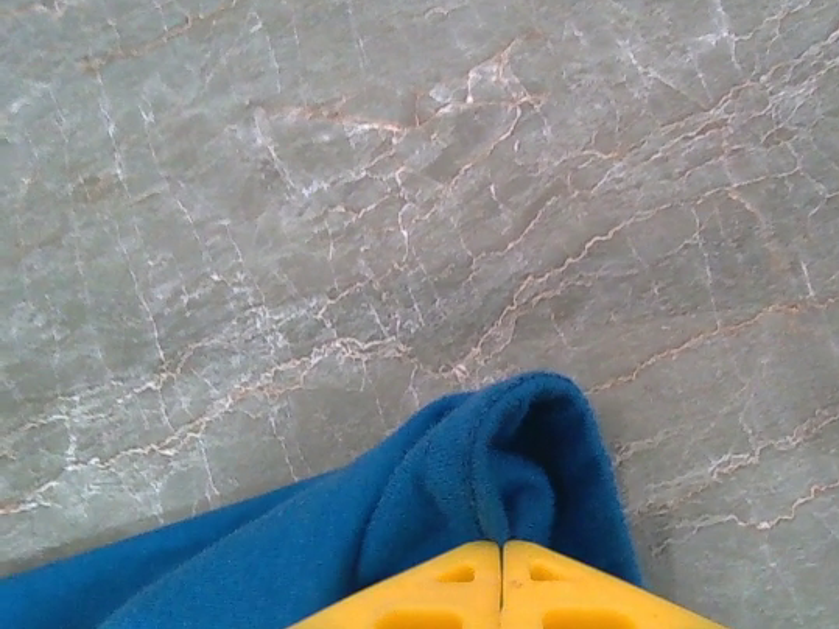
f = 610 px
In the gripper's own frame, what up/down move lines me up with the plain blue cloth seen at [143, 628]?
The gripper should go 4.5 centimeters down.
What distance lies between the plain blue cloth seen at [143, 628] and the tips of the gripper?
9.6 centimeters away.
